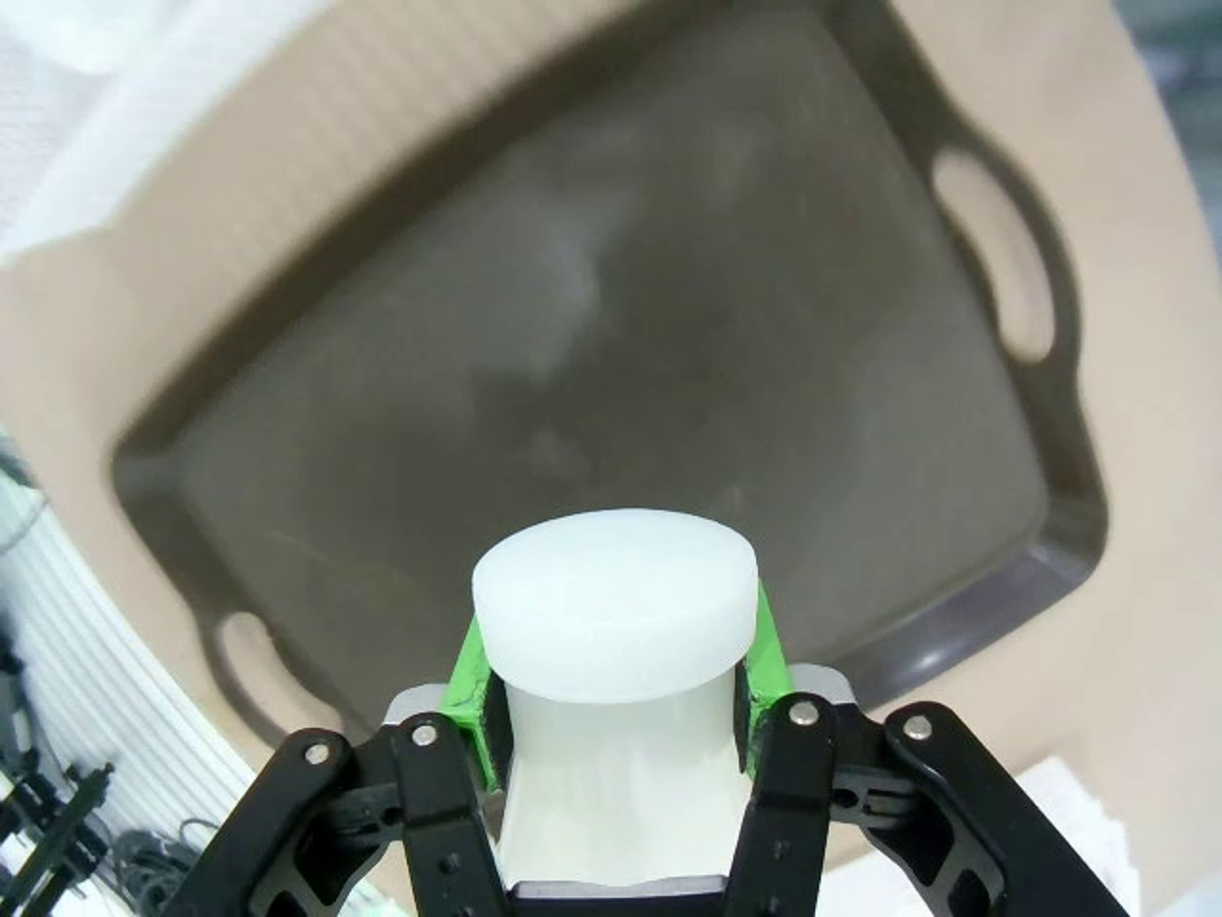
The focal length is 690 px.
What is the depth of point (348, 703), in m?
0.332
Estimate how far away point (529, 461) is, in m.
0.280
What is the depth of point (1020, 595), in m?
0.269
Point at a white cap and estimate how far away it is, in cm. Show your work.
Location: (613, 606)
Edge pixels: (476, 606), (755, 606)
Apparent span = 755 - 476 = 279 px
True span ≈ 4.8 cm
Distance = focal length × true span / apparent span = 690 × 4.8 / 279 = 11.9 cm
